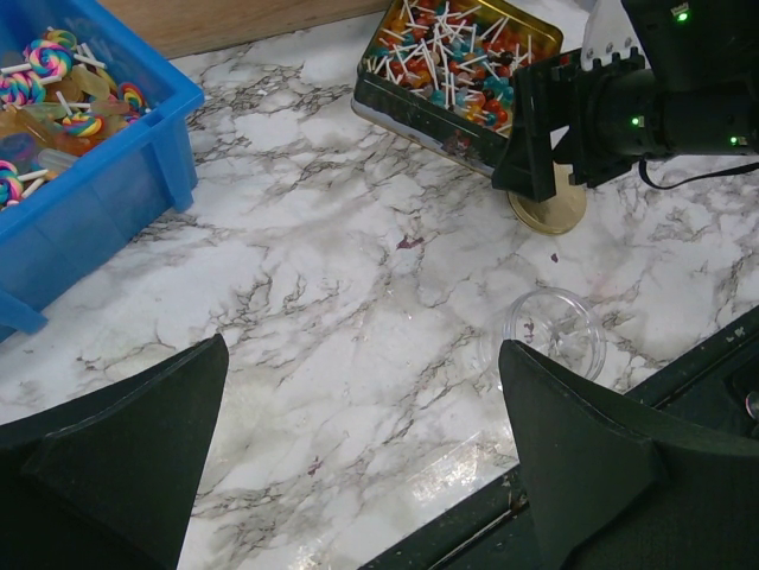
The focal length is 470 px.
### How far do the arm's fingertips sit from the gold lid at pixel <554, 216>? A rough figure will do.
36 cm

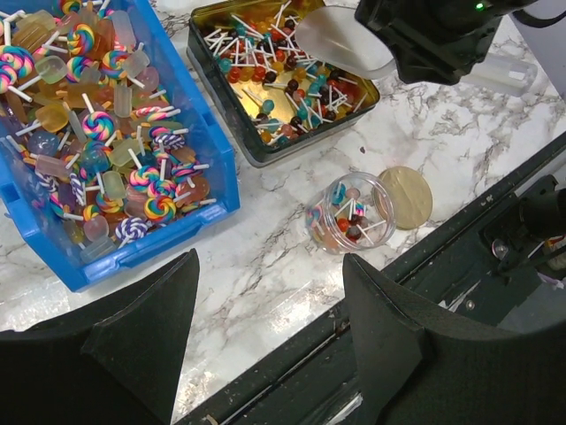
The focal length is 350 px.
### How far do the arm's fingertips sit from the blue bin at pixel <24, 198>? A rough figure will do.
18 cm

